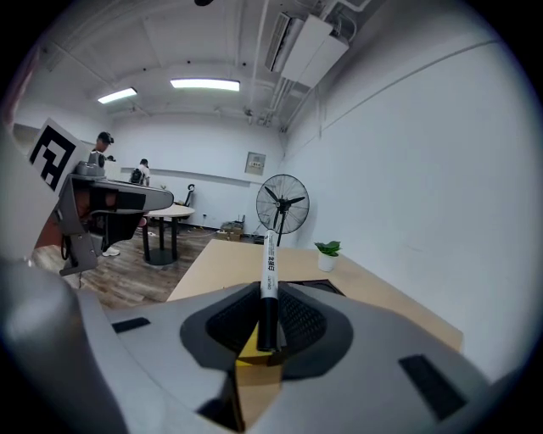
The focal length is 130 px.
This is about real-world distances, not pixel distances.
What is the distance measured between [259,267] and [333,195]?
37.90 inches

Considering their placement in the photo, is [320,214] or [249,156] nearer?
[320,214]

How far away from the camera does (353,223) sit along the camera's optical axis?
858 mm

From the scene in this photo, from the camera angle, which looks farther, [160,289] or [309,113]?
[309,113]

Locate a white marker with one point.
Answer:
(268,272)

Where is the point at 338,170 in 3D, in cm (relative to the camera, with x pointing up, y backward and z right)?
(45.2, -107.3, 62.8)

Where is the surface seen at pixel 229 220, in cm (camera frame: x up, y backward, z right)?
(-4.0, -309.0, -104.0)

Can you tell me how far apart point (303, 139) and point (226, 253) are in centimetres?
214.9

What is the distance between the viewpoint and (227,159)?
2795 mm

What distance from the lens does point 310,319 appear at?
0.065m

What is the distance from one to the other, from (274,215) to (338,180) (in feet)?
2.904

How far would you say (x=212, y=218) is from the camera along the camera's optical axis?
300.4cm

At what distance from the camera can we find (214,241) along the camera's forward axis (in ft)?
2.494

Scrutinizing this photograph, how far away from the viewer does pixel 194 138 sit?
2523 millimetres

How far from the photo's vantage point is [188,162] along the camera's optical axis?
2612 millimetres

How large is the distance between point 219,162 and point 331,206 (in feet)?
8.917

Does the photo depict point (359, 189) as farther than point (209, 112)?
No

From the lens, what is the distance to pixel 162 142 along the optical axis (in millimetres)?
2355
